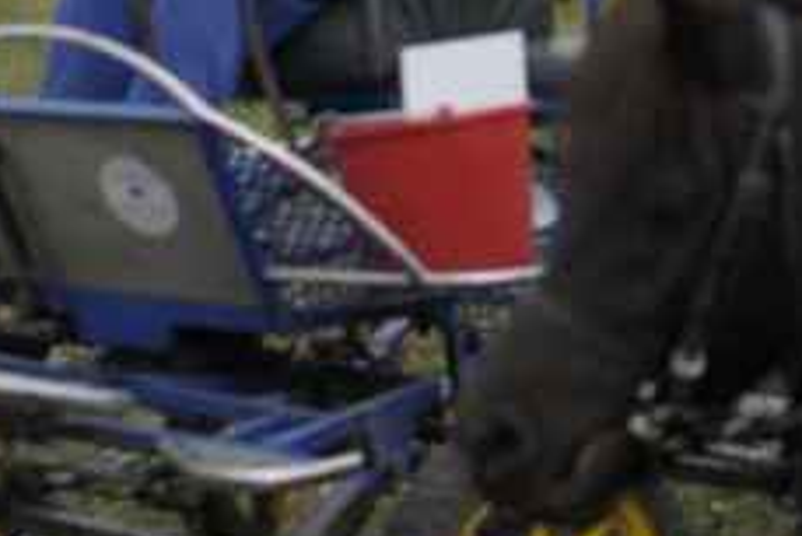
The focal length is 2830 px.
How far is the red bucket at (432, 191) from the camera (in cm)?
430.5
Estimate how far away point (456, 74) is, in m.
4.281
